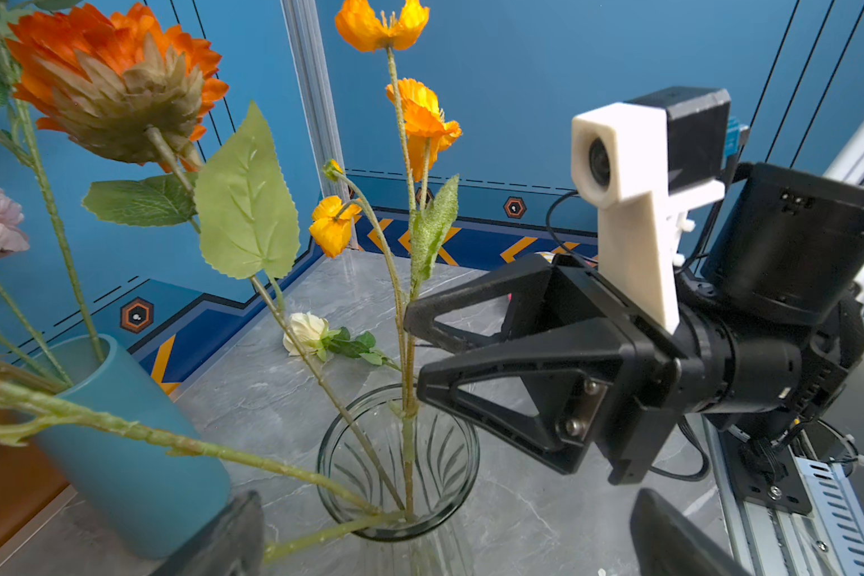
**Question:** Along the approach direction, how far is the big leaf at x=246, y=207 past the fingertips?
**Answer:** roughly 16.2 cm

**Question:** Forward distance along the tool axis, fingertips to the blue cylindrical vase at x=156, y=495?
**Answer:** roughly 17.4 cm

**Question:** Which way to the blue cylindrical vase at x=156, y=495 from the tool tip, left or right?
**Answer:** left

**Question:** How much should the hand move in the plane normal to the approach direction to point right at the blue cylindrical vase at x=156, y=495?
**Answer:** left: 26.3 cm; down: 21.9 cm

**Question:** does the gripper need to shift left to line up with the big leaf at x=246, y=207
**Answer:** yes

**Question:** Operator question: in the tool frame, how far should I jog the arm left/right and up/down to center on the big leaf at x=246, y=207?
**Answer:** left: 11.7 cm; up: 3.1 cm

